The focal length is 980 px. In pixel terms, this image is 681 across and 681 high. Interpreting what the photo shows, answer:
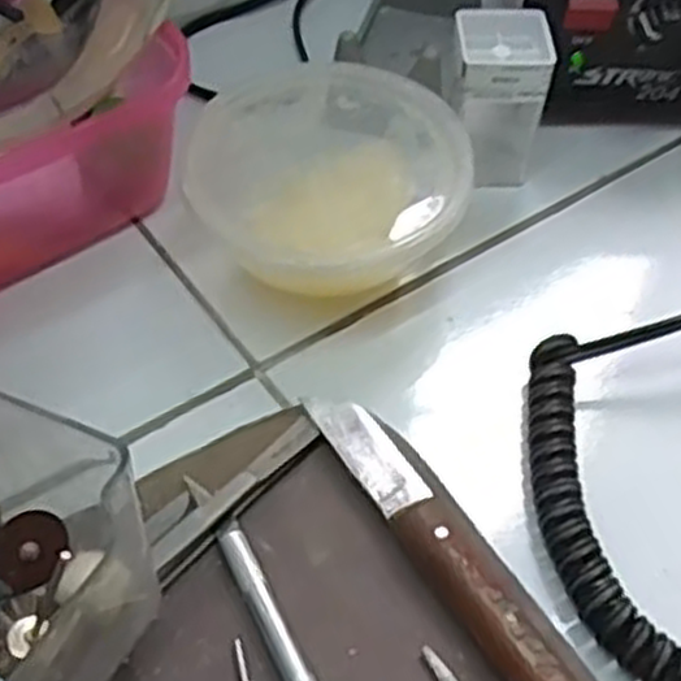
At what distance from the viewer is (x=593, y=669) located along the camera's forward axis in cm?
27.8

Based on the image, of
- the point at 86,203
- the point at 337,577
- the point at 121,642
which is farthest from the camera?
the point at 86,203

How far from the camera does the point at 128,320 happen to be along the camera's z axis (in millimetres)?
357

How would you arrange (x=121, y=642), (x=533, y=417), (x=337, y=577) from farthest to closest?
1. (x=533, y=417)
2. (x=337, y=577)
3. (x=121, y=642)

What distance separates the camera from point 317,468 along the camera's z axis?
313mm

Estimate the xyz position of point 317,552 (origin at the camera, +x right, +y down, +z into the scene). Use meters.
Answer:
(-0.007, 0.065, 0.298)

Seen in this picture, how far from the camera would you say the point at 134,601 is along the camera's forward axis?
0.265 metres

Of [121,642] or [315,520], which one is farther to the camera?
[315,520]

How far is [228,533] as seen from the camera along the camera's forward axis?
11.66 inches

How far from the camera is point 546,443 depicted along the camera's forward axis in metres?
0.313

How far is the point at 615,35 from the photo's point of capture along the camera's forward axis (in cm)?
39.2

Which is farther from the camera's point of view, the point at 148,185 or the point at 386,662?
the point at 148,185

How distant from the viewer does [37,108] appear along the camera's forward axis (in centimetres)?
33.1

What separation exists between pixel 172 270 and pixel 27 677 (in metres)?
0.165

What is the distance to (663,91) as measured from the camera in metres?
0.413

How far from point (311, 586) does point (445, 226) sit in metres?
0.137

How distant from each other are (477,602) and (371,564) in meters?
0.035

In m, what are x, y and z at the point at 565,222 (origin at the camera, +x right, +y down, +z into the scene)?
(0.089, -0.046, 0.386)

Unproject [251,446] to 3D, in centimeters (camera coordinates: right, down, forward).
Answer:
(-2.9, 3.5, 32.0)

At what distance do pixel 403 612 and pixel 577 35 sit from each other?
0.800 feet

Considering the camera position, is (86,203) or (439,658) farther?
(86,203)

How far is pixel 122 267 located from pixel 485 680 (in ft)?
0.648

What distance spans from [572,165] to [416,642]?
0.221 m
